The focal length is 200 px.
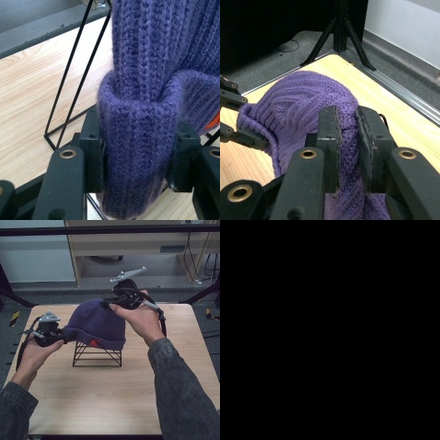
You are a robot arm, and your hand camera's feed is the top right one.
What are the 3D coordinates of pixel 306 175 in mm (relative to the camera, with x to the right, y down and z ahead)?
(-7, 20, 60)

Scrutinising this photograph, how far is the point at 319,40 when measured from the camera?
150.0 cm

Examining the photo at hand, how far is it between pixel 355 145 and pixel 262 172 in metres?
0.339

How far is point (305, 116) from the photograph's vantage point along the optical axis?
14.0 centimetres

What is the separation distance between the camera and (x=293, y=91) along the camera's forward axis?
0.537 ft

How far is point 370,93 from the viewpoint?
20.26 inches

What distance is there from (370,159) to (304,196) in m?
0.035

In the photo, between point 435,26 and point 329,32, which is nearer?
point 435,26

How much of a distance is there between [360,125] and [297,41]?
184.1cm

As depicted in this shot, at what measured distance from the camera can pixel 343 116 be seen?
112 mm

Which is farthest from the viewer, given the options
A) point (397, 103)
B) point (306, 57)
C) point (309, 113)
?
point (306, 57)

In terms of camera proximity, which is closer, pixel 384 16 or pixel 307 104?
pixel 307 104

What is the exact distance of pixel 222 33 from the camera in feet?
4.211

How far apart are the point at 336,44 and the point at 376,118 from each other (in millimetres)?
1587

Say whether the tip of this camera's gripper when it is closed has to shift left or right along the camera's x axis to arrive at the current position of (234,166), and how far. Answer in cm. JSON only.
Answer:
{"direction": "left", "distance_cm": 19.9}

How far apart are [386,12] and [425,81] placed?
58.1 cm

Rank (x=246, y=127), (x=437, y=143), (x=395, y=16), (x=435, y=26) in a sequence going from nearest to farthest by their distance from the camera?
(x=246, y=127) < (x=437, y=143) < (x=435, y=26) < (x=395, y=16)

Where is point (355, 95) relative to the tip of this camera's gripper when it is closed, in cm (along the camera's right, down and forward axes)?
(5.8, -4.3, 39.8)

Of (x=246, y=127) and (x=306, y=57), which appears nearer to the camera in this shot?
(x=246, y=127)

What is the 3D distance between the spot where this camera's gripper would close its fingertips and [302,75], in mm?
74

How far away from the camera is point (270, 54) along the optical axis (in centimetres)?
168.9

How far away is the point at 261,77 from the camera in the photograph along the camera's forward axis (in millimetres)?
1505

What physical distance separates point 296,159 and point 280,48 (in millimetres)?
1806

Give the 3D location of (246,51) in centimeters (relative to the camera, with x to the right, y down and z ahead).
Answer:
(-62.4, -43.8, 149.1)

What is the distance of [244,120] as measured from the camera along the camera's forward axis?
216 mm

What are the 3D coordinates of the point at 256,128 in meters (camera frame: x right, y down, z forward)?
(-0.079, 0.020, 0.213)

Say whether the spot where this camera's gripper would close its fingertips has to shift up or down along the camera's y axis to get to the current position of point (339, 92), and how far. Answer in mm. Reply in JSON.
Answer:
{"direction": "up", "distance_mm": 19}
